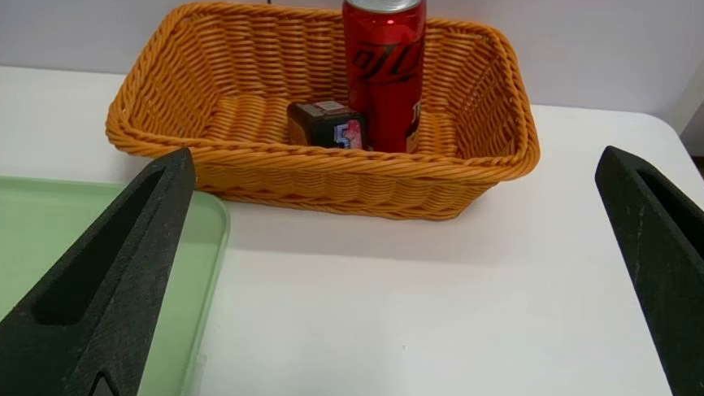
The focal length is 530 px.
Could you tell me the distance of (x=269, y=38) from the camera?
47.5cm

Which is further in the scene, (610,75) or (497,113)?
(610,75)

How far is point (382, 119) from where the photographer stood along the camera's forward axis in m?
0.389

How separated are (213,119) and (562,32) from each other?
0.326m

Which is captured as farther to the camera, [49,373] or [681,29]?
[681,29]

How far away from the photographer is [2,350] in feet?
0.234

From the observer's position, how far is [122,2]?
476 mm

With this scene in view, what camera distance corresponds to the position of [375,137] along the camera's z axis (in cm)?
40.1

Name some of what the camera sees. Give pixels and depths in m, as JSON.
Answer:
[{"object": "tray", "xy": [26, 232], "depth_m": 0.386}, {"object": "red can", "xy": [384, 54], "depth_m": 0.349}, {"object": "orange basket", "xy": [319, 184], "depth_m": 0.379}]

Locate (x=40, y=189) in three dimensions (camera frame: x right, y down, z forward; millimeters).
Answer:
(-246, -6, 412)

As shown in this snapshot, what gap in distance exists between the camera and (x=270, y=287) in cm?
36.9

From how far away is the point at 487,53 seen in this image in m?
0.456

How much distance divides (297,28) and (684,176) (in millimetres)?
374

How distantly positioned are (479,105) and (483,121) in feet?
0.079

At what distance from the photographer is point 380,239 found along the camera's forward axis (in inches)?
15.98

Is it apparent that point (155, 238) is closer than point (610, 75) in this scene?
Yes

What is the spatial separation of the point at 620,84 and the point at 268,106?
34.4 centimetres

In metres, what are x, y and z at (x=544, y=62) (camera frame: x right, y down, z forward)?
(0.184, -0.130, 0.504)
